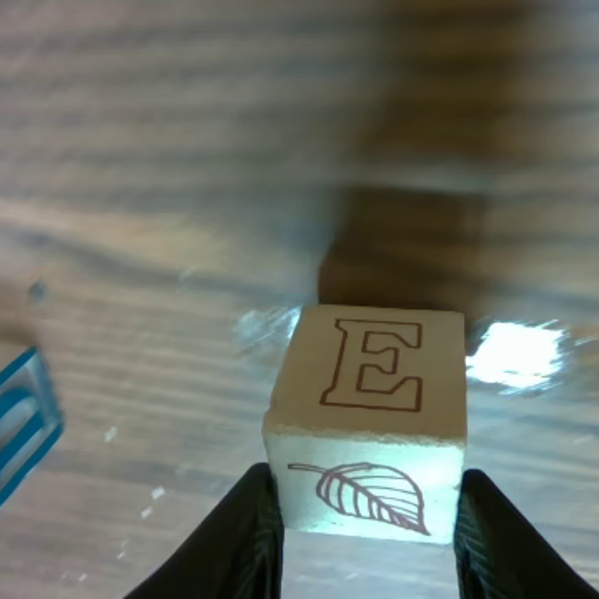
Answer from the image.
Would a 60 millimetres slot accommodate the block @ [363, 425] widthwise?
yep
